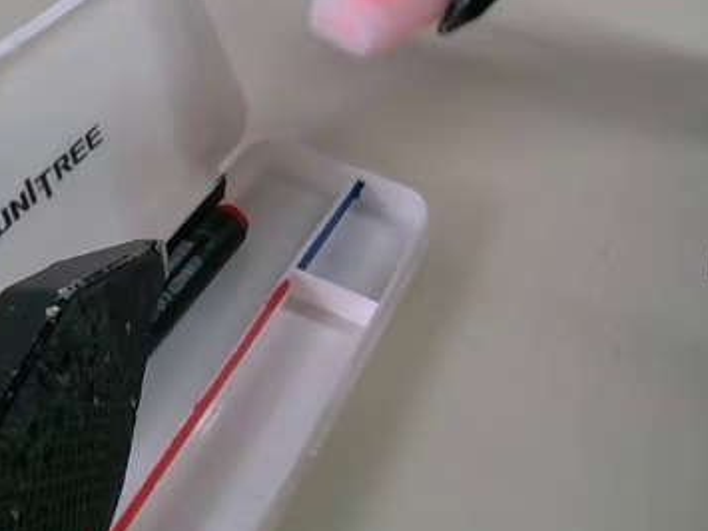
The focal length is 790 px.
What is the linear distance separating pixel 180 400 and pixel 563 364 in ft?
0.46

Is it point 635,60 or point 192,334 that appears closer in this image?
point 192,334

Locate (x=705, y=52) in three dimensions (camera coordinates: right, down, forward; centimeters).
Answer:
(20.6, -12.5, 45.2)

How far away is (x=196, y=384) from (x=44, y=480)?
20.5cm

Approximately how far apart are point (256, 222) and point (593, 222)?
0.15m

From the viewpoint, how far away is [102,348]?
0.08m

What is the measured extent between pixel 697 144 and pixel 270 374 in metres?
0.25

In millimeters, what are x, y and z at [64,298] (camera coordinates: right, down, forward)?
(-27, 3, 74)

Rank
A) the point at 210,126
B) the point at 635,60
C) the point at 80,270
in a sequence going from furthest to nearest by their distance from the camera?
the point at 635,60 → the point at 210,126 → the point at 80,270

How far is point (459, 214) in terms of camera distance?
34.3 cm

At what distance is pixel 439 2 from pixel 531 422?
16.0 cm

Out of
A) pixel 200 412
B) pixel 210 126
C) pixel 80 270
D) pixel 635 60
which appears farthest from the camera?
pixel 635 60

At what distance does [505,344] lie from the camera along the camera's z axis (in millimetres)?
303

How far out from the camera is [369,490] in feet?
0.85

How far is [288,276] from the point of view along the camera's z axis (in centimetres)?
29.1

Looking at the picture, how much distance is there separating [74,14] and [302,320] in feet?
0.43

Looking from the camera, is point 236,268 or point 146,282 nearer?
point 146,282

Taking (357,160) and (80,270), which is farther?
(357,160)

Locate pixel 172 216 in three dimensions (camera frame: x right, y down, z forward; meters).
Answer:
(-0.069, -0.019, 0.301)

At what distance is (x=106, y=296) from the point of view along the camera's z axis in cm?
8.2

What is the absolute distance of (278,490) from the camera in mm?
246

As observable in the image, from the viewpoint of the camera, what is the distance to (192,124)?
0.31m

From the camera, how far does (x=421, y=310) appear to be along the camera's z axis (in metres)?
0.31
